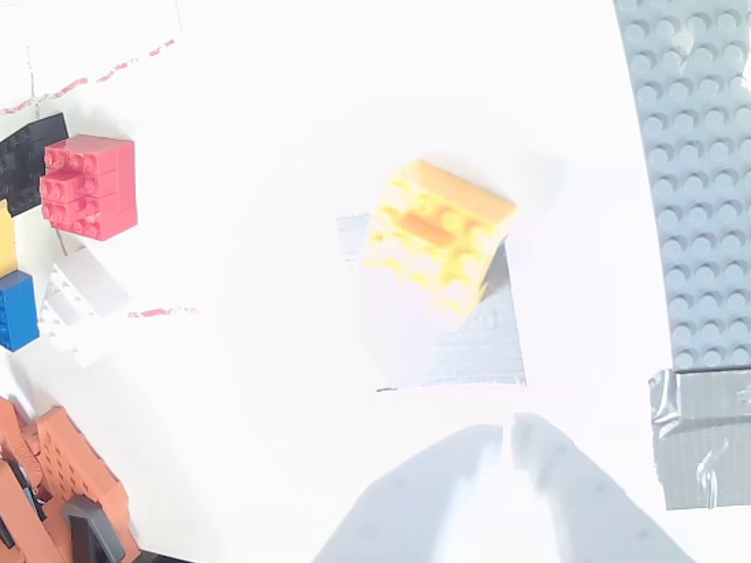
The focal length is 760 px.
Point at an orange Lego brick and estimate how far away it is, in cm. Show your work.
Location: (436, 229)
Opposite edges: (375, 213), (487, 266)
Size in the image = sqrt((487 - 375)^2 + (266 - 213)^2) = 124 px
Real size ≈ 3.2 cm
Depth = focal length * real size / size in the image = 760 * 3.2 / 124 = 19.6 cm
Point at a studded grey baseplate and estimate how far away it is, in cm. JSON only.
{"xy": [735, 65], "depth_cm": 16.8}
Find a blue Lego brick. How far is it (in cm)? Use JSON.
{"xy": [4, 304], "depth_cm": 28.8}
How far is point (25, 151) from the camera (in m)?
0.243
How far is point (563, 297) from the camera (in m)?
0.211
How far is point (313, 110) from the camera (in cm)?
21.9
